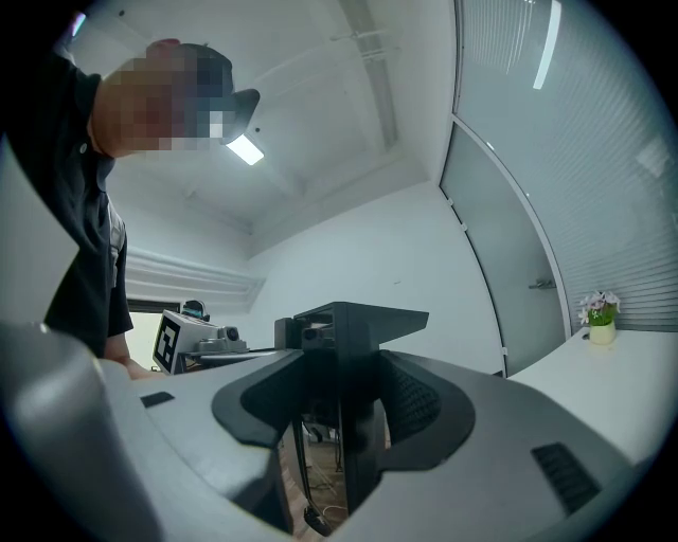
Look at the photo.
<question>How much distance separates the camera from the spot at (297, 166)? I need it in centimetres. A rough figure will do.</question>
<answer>Approximately 203 cm.</answer>
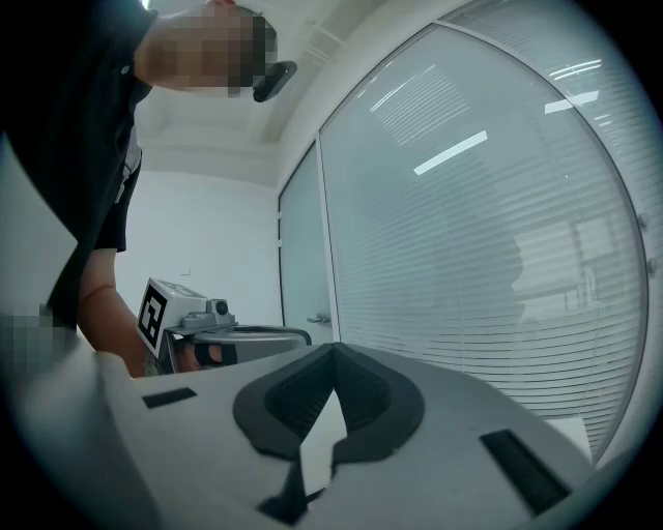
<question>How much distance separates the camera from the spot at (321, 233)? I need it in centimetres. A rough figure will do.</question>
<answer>Approximately 89 cm.</answer>
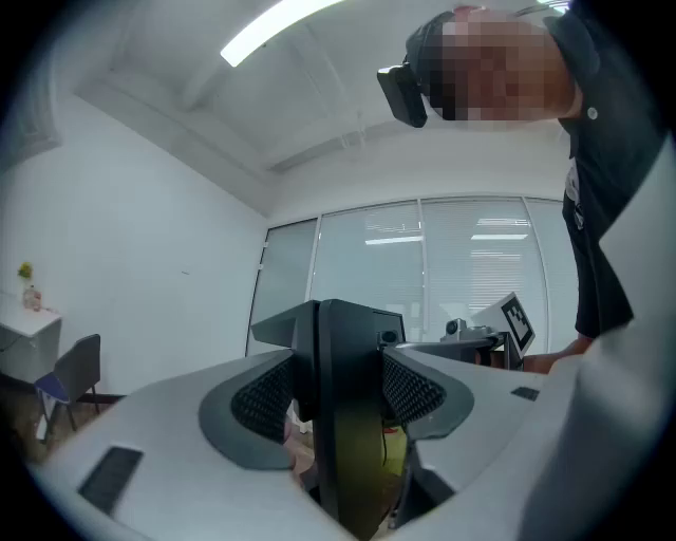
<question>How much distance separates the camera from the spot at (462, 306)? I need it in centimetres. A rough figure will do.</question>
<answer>Approximately 97 cm.</answer>
